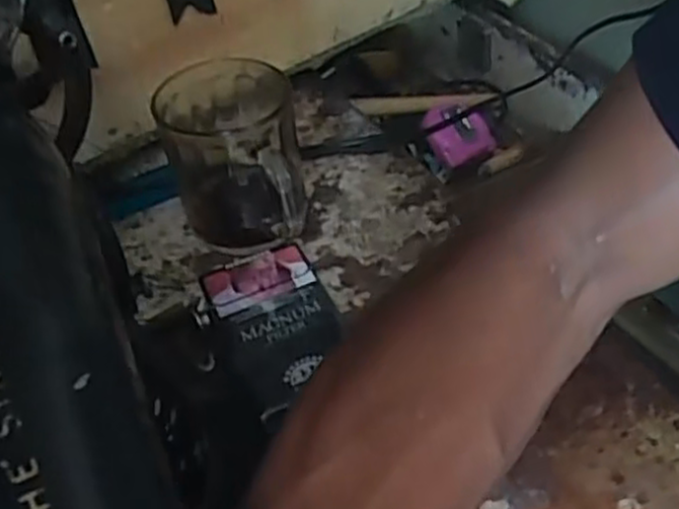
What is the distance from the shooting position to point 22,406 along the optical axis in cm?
16.1

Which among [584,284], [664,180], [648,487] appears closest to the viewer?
[664,180]

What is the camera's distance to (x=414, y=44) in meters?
0.73

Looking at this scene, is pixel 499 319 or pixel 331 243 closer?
pixel 499 319

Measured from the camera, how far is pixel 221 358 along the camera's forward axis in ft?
1.25

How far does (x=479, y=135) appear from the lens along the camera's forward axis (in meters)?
0.62

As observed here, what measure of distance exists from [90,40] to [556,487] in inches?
13.11

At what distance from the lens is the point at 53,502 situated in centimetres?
14.9

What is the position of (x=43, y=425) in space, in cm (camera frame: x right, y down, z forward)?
(-5.9, 3.4, 15.9)

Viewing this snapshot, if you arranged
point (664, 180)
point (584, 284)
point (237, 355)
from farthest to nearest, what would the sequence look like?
1. point (237, 355)
2. point (584, 284)
3. point (664, 180)

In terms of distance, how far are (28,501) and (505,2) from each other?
2.004ft

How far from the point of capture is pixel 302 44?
0.53 meters

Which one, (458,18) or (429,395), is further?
(458,18)

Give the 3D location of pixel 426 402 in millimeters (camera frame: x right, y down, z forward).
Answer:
(29, 49, 256)

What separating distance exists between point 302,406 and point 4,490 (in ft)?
0.41

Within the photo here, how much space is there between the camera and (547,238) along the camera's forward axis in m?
0.28

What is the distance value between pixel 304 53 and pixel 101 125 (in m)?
0.15

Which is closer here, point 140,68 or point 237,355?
point 237,355

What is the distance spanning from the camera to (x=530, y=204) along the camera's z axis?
28.9 cm

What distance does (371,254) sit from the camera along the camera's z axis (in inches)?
16.92

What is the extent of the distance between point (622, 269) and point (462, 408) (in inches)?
3.11

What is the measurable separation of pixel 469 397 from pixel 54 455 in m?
0.14

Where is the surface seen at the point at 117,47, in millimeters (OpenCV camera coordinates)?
(-125, -117, 445)
